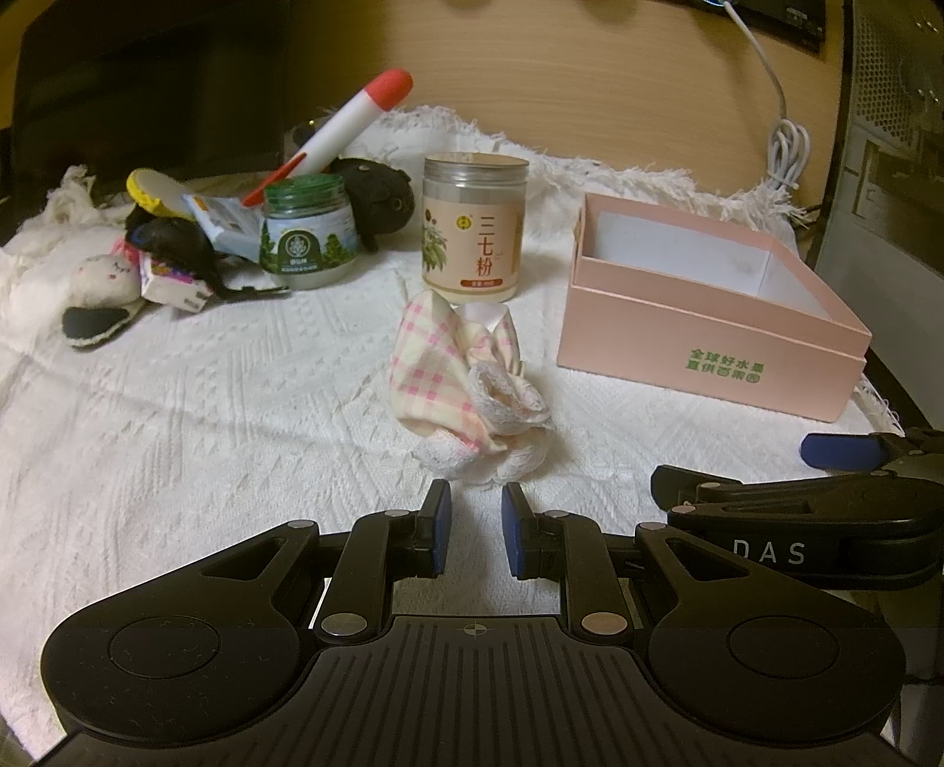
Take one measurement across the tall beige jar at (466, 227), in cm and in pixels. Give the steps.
Actual span ≈ 7.1 cm
Edge pixels: (421, 225), (523, 231)
Span in pixels = sqrt((523 - 421)^2 + (231 - 225)^2) = 102 px
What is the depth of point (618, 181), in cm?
39.9
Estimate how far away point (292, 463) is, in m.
0.18
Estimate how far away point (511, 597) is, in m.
0.14
